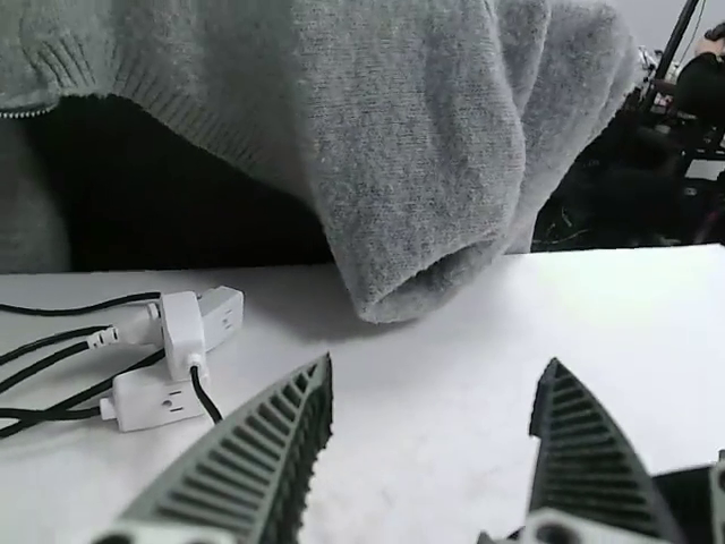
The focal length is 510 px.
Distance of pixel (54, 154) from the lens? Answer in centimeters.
~40.6 cm

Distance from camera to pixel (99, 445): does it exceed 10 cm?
yes

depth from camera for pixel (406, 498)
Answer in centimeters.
~26.6 cm

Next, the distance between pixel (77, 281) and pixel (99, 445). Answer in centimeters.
~17.2 cm

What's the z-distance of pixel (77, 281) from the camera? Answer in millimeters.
~395 mm

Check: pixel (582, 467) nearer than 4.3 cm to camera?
no

